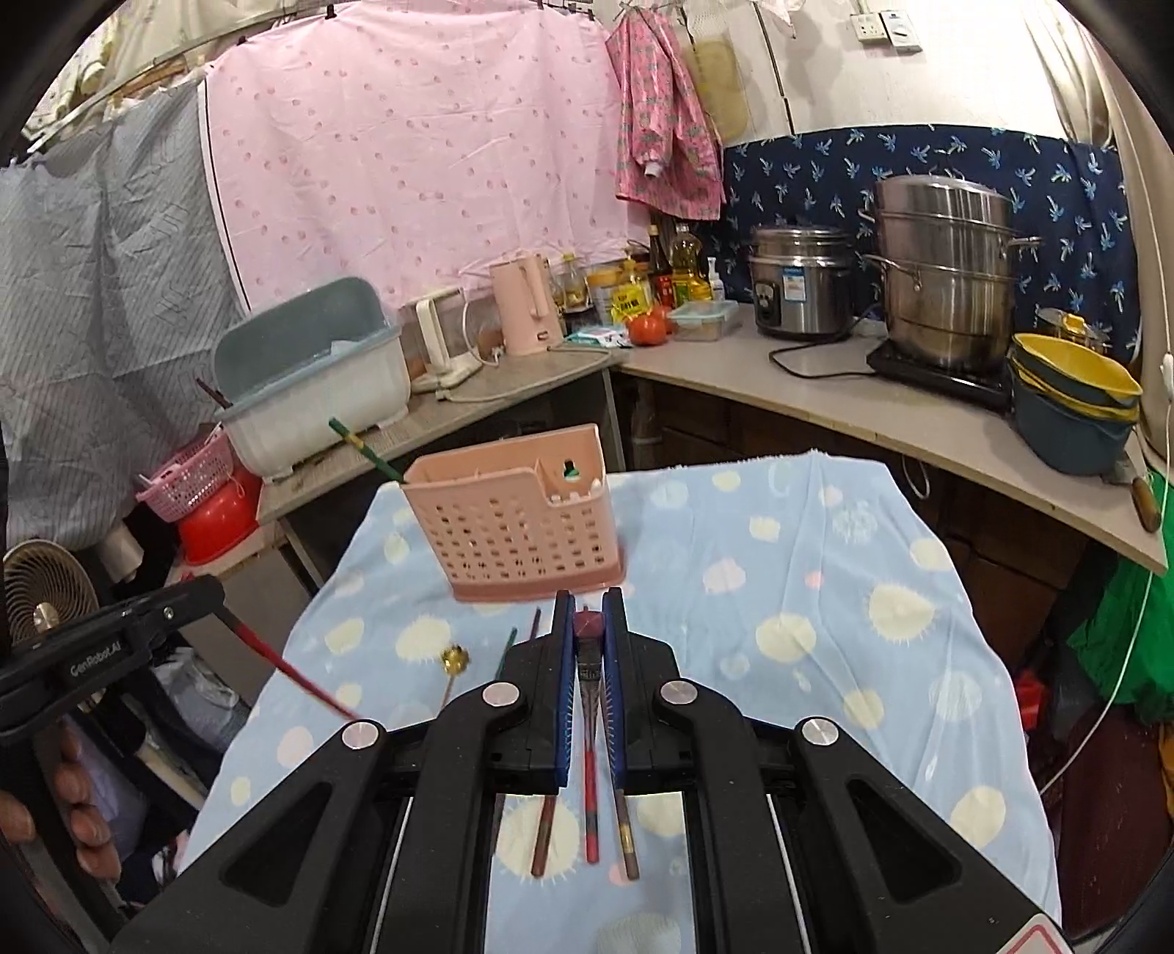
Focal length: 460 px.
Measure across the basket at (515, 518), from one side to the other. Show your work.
Real span ≈ 15.9 cm
Edges: (497, 442), (526, 600)
Span in pixels = √((526 − 497)² + (600 − 442)²) = 161 px
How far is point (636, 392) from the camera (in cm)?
109.9
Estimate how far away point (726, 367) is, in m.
0.836
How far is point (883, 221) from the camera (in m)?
0.537
